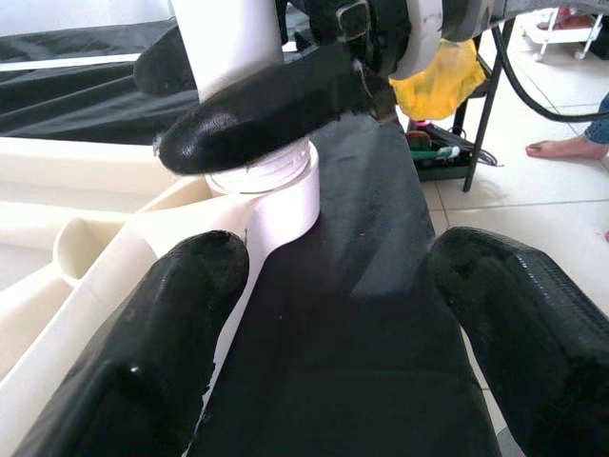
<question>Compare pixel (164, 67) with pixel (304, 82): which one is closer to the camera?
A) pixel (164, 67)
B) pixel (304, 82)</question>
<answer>B) pixel (304, 82)</answer>
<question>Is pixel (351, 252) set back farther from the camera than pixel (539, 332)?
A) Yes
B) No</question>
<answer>A) Yes</answer>
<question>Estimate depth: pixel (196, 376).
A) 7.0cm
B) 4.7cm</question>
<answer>A) 7.0cm</answer>
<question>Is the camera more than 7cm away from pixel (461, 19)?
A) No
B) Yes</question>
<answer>B) Yes</answer>
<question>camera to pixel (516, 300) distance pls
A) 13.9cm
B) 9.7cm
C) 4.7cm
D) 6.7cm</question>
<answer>D) 6.7cm</answer>
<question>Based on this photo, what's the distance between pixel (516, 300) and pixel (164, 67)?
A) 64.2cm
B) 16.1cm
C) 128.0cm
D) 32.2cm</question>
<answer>B) 16.1cm</answer>
